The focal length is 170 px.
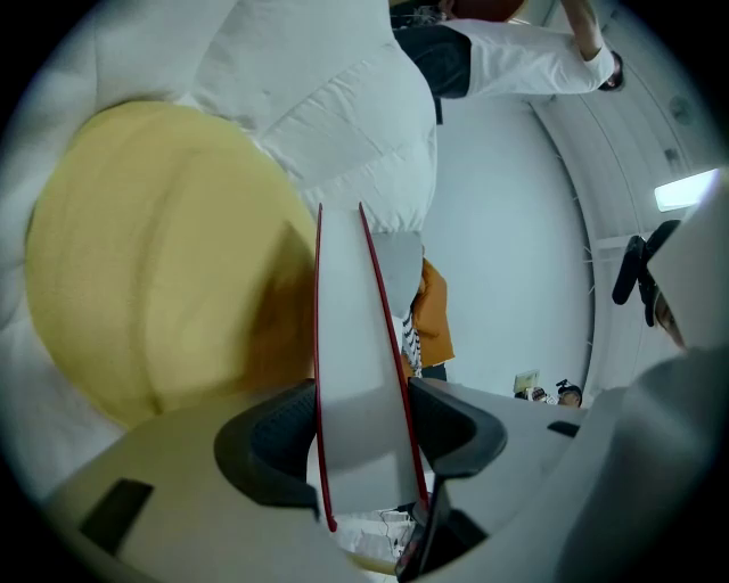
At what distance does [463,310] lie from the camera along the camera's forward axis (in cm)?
145.0

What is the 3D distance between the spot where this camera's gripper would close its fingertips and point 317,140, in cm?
32.8

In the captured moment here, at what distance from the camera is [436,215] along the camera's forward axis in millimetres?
1449

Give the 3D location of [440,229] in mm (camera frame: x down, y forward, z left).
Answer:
(-580, 1452, -682)

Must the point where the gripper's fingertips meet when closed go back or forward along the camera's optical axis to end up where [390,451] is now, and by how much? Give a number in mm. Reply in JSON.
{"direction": "back", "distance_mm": 43}

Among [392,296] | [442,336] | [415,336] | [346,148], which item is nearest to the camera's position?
[346,148]

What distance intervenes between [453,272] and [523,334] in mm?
983

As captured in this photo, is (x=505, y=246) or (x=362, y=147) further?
(x=505, y=246)

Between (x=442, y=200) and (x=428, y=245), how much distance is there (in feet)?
1.514

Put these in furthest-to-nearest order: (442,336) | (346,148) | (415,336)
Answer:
(442,336) > (415,336) > (346,148)

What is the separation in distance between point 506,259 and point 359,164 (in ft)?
5.603

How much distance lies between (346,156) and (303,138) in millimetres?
83

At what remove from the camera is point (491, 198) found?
1324mm

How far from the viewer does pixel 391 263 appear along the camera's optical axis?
0.411m

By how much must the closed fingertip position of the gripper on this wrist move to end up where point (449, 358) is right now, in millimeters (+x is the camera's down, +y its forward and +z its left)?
(526, 1256, -723)

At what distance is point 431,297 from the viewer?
1.099 m

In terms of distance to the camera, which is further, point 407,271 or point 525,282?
point 525,282

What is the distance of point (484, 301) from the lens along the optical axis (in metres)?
1.407

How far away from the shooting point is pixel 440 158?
1.382 m

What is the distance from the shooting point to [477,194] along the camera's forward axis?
1350mm

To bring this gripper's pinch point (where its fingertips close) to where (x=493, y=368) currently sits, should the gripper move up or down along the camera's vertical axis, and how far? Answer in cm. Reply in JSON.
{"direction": "down", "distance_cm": 71.2}

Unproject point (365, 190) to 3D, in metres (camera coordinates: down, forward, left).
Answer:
(-0.203, 0.313, 0.002)

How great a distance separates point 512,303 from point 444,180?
4.432ft

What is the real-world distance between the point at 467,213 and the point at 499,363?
59.51 inches

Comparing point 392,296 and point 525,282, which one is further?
point 525,282

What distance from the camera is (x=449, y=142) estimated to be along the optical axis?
133.6 cm

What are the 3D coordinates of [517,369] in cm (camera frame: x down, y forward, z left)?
(80.6, 134.9, -158.0)
